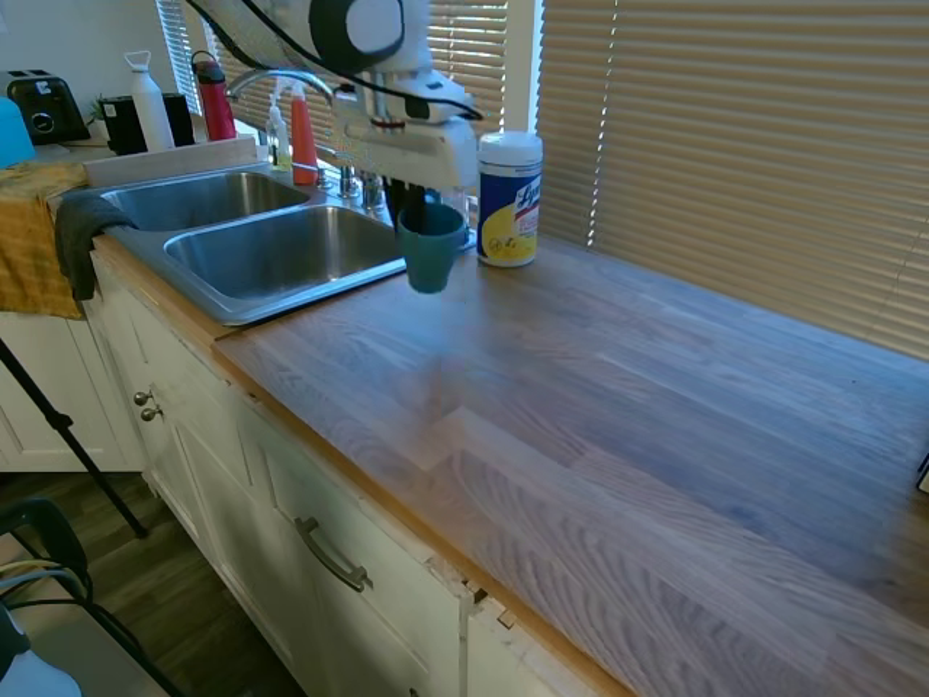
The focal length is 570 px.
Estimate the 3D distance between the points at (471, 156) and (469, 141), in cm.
1.5
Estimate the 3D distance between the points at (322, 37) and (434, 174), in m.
0.187
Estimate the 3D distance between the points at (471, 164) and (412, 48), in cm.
12.6
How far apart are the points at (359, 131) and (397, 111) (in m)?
0.099
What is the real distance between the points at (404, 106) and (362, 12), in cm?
10.9
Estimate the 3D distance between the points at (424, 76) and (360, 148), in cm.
13.4
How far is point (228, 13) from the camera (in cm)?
53.0
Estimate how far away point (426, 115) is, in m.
0.584
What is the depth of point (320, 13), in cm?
47.9
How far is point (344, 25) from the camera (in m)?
0.487
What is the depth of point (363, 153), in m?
0.689
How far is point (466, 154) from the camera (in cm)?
60.7
